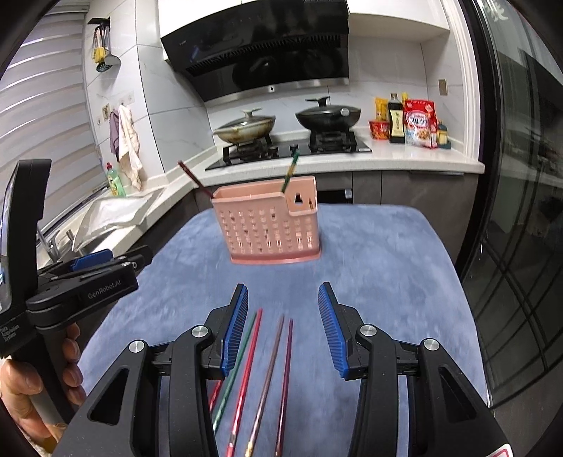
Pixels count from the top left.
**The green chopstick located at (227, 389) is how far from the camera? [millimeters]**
226

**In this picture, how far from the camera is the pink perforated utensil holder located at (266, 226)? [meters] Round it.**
0.38

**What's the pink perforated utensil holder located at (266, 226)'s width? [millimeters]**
178

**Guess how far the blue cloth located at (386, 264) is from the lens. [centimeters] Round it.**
38

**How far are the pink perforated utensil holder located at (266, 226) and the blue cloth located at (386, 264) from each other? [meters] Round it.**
0.23

